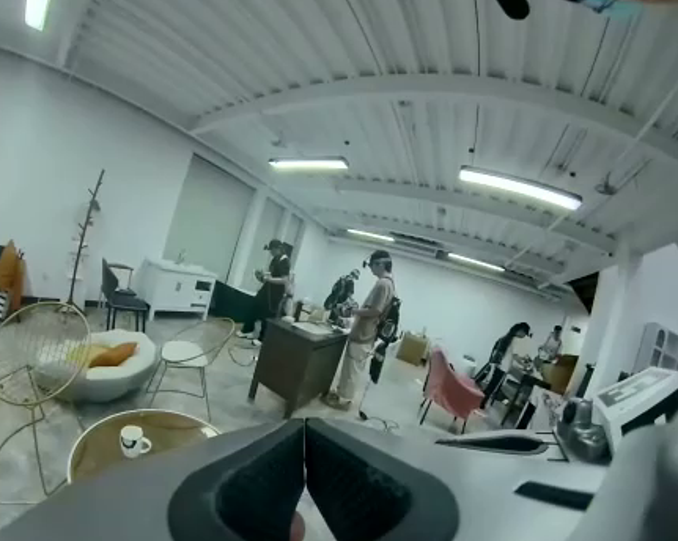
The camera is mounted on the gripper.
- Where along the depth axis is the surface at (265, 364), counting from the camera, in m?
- 1.77 m
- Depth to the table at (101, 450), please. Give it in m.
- 0.44 m
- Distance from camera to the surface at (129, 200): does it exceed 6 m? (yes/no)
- No
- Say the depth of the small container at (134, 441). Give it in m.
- 0.45 m
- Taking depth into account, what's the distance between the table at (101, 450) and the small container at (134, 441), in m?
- 0.24 m
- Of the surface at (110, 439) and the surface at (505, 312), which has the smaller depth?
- The surface at (110, 439)
